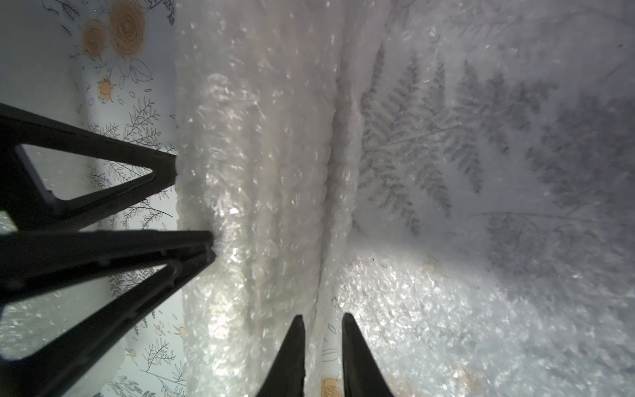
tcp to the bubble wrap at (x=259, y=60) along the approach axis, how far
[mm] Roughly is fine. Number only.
34
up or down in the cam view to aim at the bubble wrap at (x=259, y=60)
up
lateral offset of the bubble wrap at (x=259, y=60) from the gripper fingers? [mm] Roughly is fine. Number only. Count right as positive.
-24
